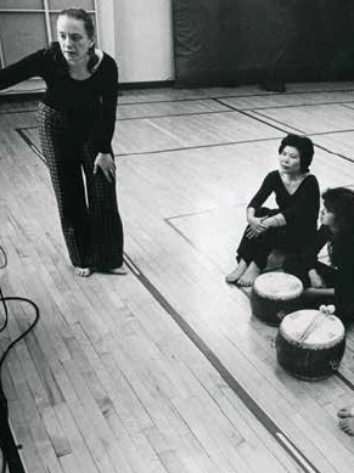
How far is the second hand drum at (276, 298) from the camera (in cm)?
285.0
